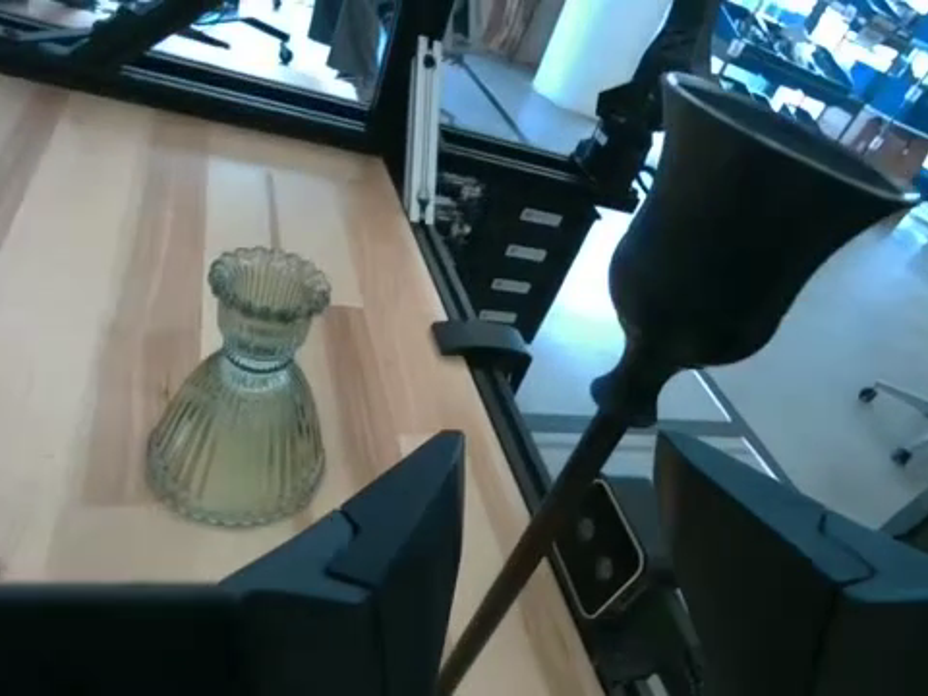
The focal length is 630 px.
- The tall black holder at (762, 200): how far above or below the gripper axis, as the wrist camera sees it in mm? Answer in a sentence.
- Viewed through the wrist-mounted camera, the tall black holder is displaced vertically from the gripper's boresight by 47 millimetres up.
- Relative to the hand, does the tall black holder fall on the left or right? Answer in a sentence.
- To center on the tall black holder, the arm must translate right.
